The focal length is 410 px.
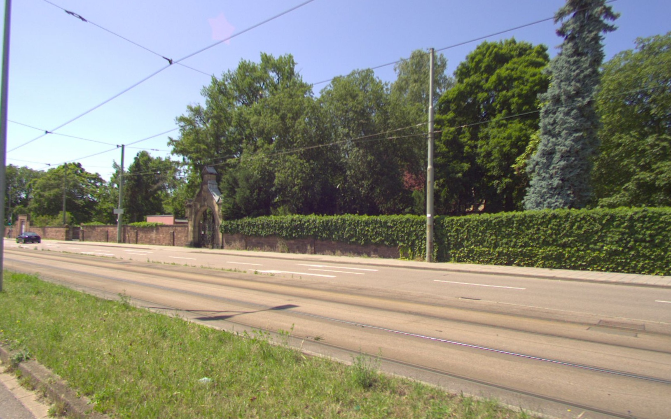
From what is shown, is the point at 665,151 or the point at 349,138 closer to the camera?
the point at 665,151

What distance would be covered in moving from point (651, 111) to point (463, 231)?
12.9m

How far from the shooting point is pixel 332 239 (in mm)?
25232

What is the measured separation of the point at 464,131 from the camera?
39.3 m

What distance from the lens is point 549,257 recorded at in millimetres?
17685

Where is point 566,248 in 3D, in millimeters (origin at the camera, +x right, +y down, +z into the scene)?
(9510, 1584, 17393)

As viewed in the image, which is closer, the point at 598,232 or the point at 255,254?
the point at 598,232

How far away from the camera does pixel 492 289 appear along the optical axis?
38.9 feet

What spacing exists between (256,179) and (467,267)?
18382mm

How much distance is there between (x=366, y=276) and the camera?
14777mm

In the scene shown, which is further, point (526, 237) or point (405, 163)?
point (405, 163)

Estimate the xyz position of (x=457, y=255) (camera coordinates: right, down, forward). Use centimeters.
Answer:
(593, 218, 2022)

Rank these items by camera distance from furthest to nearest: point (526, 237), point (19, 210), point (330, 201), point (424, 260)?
1. point (19, 210)
2. point (330, 201)
3. point (424, 260)
4. point (526, 237)

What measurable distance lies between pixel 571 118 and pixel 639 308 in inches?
467

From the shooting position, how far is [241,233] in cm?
3066

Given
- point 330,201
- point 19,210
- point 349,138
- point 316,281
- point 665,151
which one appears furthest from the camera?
point 19,210

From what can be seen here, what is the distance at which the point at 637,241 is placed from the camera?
16.0 m

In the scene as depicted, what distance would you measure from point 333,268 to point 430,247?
18.3 ft

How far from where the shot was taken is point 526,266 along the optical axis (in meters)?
17.9

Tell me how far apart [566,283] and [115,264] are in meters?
18.0

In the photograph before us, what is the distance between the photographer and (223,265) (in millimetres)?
19515

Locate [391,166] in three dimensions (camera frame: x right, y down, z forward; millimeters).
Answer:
(4156, -3086, 30882)

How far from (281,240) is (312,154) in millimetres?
6878
